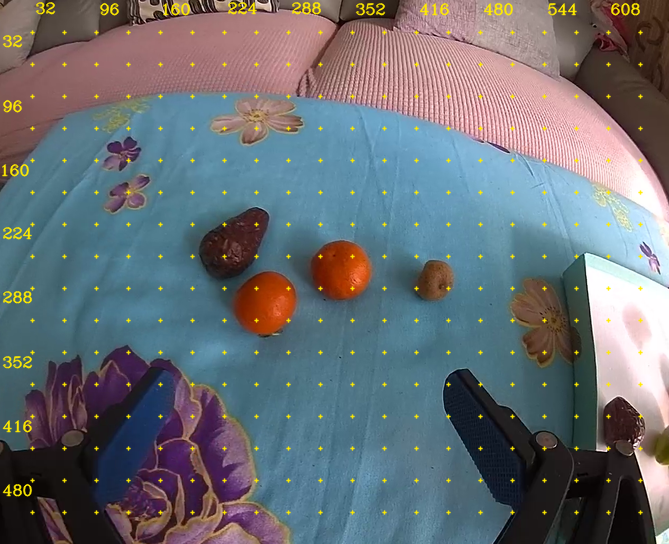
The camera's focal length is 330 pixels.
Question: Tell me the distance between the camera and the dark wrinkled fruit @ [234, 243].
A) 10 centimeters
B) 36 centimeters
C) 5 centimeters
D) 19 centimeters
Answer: D

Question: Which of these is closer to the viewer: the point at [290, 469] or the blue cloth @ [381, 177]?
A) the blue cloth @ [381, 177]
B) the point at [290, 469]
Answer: B

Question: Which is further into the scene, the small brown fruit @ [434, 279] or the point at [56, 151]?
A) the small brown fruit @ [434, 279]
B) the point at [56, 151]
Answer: B

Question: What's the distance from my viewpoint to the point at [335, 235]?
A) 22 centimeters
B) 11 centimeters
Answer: A

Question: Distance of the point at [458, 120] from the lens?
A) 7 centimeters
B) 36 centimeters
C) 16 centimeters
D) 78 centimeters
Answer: B

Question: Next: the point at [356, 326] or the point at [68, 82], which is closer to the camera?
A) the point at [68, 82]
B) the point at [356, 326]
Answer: B

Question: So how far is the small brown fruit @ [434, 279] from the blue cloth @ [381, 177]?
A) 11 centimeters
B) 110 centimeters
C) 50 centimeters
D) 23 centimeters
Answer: A

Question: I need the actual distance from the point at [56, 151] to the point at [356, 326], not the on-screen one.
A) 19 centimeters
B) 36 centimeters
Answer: B

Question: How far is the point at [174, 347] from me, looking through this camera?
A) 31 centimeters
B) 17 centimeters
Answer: B

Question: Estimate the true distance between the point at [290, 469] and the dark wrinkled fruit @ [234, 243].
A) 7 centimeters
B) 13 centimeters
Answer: B

